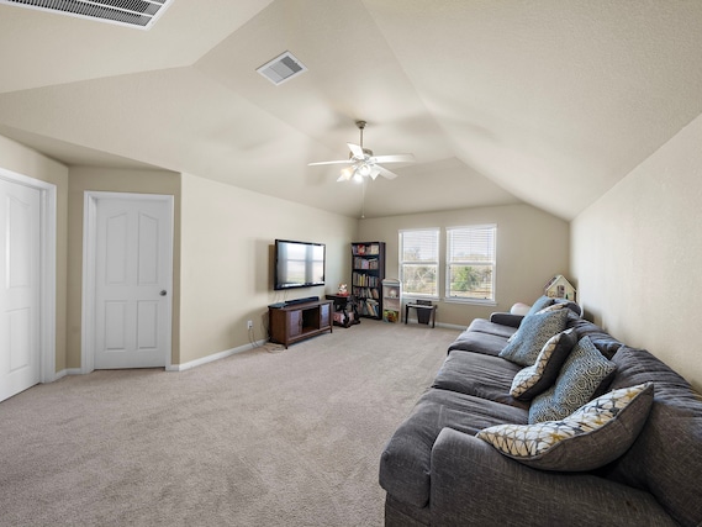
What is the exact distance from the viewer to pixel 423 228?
6.23m

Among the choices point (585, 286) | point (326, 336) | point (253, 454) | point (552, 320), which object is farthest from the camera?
point (326, 336)

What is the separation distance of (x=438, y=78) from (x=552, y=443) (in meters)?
2.12

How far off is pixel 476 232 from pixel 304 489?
17.1 feet

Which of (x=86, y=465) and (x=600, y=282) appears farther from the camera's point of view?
(x=600, y=282)

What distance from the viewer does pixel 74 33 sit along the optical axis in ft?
5.56

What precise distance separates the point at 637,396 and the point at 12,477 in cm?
312

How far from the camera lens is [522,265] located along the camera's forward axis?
5341 millimetres

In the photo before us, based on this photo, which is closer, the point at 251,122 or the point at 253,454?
the point at 253,454

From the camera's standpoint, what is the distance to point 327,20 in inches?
75.1

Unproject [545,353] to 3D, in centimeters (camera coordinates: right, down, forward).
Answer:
(114, 53, 182)

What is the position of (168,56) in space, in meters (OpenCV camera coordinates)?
(-1.35, -1.53, 2.12)

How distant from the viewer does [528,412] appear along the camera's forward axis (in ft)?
5.69

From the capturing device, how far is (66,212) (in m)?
3.05

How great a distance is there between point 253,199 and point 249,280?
1.22 metres

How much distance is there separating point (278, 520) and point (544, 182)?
371cm

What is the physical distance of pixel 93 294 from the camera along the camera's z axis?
321 centimetres

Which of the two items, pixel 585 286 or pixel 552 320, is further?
pixel 585 286

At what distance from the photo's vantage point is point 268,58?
230 centimetres

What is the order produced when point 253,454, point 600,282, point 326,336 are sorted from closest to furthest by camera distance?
point 253,454 → point 600,282 → point 326,336

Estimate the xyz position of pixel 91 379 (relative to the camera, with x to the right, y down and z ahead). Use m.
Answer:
(-2.75, 1.23, 3.01)

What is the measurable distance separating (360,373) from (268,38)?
10.6 feet

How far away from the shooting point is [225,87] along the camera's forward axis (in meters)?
2.64
